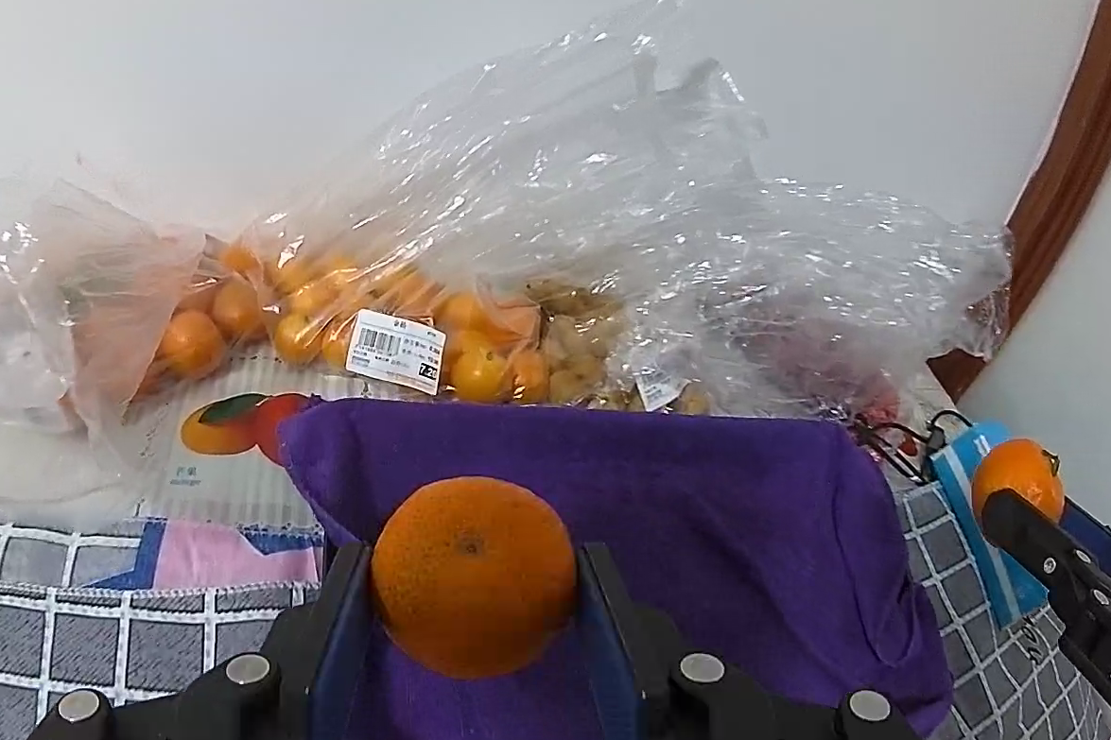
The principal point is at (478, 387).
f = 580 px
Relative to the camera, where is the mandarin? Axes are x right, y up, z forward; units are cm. 0.0, -2.9, 10.1
